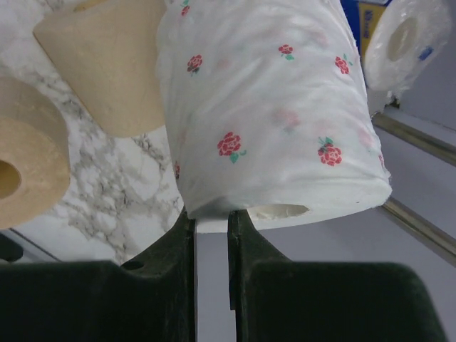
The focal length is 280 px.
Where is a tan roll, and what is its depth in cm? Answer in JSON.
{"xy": [33, 133], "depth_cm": 22.0}
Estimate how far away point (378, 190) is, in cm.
12.4
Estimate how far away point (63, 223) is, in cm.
39.4
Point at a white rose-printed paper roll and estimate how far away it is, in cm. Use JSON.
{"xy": [271, 135], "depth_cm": 11.1}
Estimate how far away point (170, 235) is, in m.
0.097
